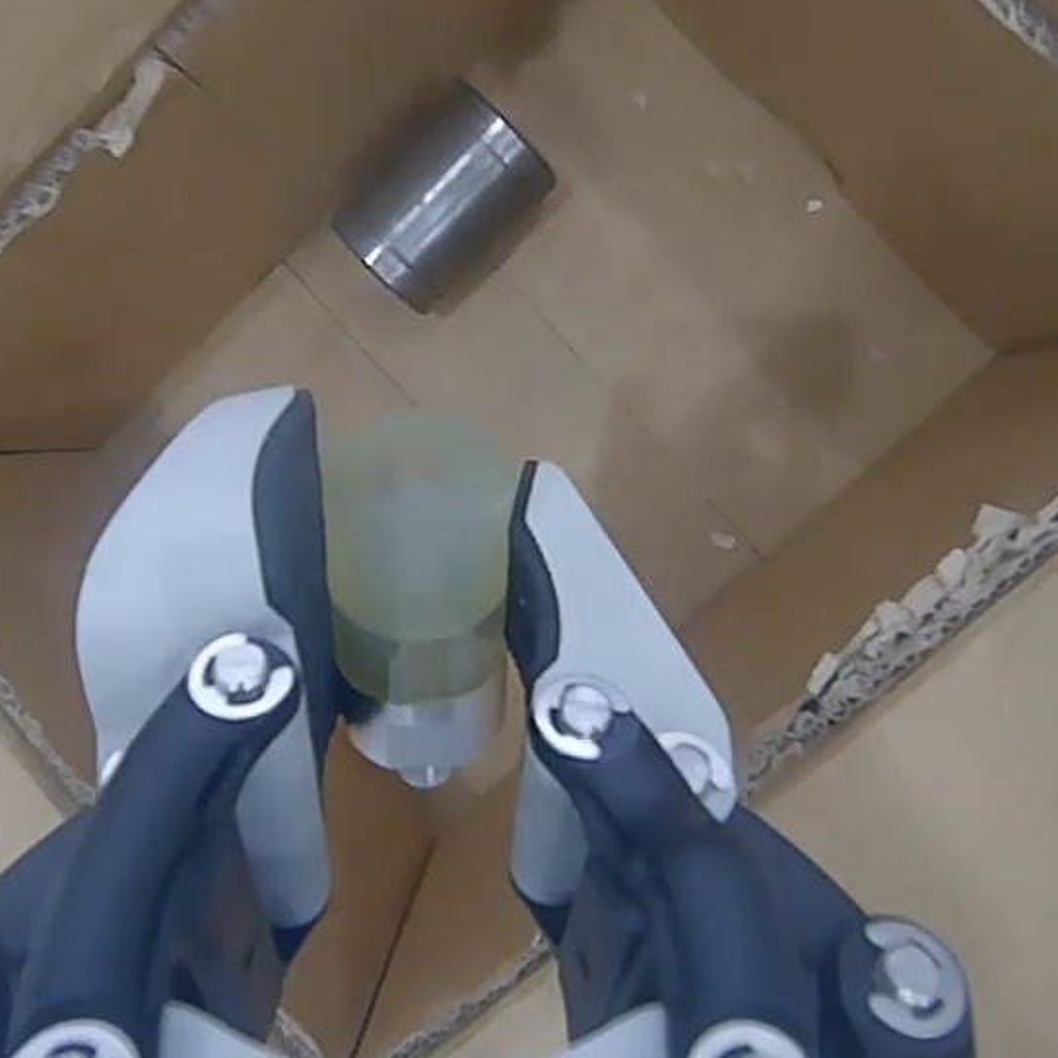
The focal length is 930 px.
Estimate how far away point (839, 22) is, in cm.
25.8
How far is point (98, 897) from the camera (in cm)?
7.3
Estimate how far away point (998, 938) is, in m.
0.184
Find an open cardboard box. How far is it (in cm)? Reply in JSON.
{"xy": [946, 171], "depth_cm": 27.2}
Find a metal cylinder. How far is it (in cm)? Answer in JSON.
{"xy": [445, 226], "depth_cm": 32.5}
